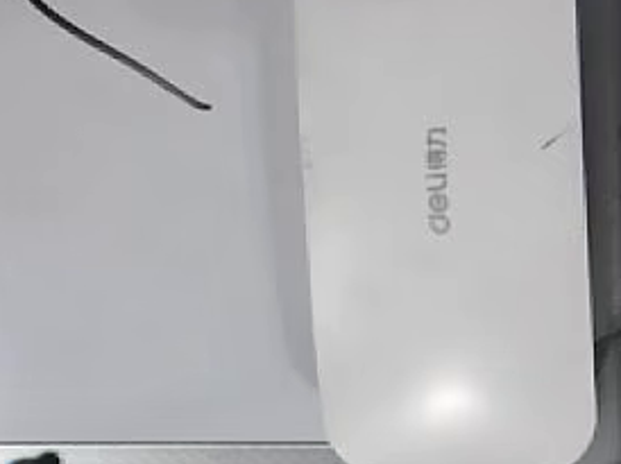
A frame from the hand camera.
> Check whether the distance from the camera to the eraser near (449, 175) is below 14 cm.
no
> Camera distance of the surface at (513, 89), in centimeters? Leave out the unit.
23.6
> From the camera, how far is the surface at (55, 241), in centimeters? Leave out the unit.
29.5
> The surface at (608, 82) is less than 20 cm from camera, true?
no
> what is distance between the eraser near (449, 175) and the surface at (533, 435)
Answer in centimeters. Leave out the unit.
6.0
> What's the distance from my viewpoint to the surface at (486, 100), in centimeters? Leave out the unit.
23.8
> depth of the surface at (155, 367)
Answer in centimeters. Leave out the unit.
28.9
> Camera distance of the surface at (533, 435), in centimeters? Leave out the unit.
24.1
